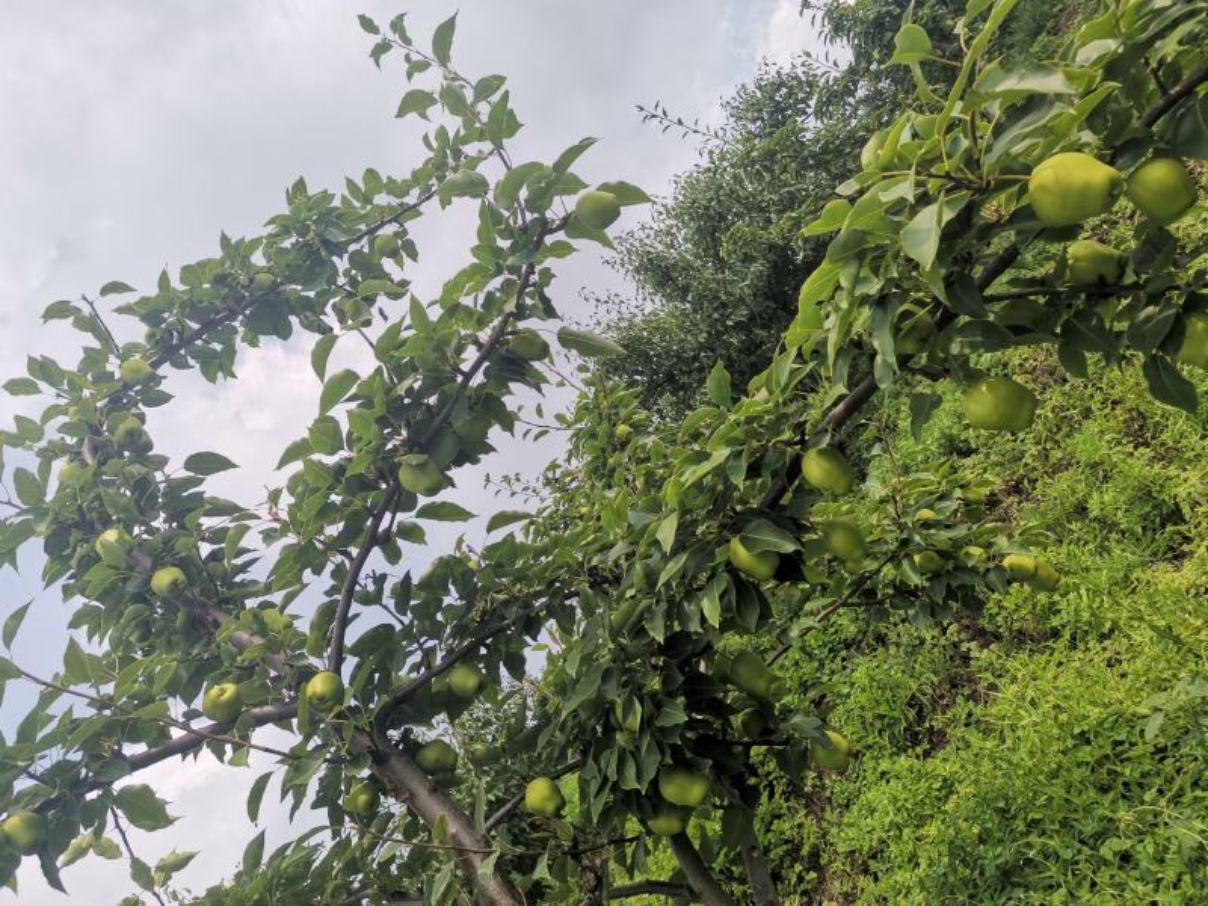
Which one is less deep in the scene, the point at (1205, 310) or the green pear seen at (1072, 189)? the green pear seen at (1072, 189)
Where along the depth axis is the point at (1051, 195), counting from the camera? roughly 727 millimetres
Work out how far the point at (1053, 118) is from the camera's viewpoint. roughly 717 millimetres
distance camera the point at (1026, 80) roughly 711 millimetres
